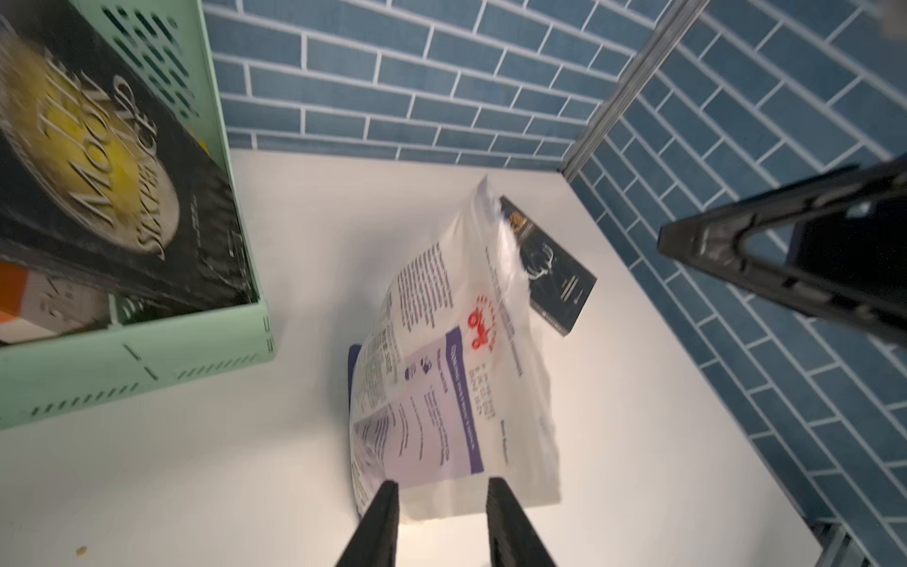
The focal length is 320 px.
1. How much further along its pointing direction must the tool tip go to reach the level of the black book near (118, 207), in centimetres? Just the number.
13.2
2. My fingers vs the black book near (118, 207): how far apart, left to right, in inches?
left 7.6
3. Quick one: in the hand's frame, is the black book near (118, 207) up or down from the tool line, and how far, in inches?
up 2.0
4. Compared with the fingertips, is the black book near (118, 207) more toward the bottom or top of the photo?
top
